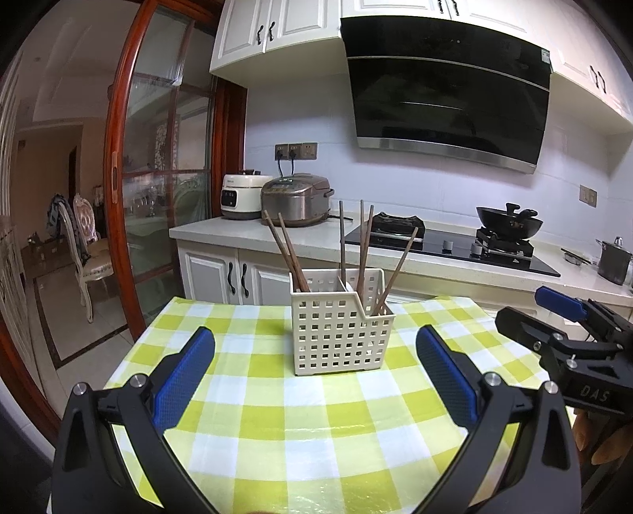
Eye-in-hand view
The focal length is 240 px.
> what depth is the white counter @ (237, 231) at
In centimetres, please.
About 89.6 cm.
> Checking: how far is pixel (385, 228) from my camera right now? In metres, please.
About 0.855 m.
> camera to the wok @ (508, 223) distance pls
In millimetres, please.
About 642 mm.
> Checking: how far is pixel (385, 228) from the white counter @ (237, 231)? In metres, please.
About 0.549 m.
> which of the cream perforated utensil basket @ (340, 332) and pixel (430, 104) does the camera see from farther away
Pixel (430, 104).
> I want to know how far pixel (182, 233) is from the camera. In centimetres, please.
About 93.2 cm.
